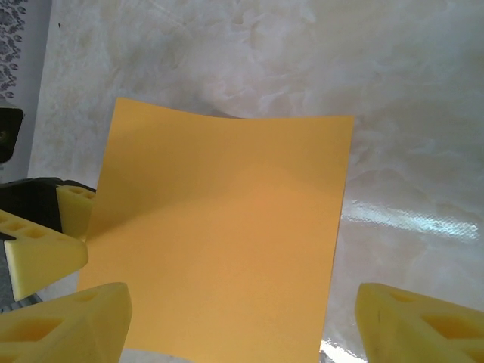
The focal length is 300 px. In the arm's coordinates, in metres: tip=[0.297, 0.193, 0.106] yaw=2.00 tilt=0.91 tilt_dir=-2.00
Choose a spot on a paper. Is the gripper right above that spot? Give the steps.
Paper: pixel (215, 218)
Spot straight below the gripper: (352, 271)
Offset right in the picture ≈ -0.089 m
Offset up in the picture ≈ 0.033 m
Picture right, in the arm's axes = (cos(yaw), sin(yaw)) = (cos(2.00), sin(2.00)) = (-0.416, 0.909)
Picture up, in the arm's axes = (-sin(yaw), cos(yaw)) = (-0.909, -0.416)
Move = offset right · picture right + offset up · picture up = -0.089 · (-0.416, 0.909) + 0.033 · (-0.909, -0.416) = (0.007, -0.095) m
New position = tip + move = (0.297, 0.193) + (0.007, -0.095) = (0.304, 0.098) m
Length of the move = √(0.007² + (-0.095)²) = 0.095 m
Lined up (within 0.02 m)? 0.095 ≥ 0.02, so no
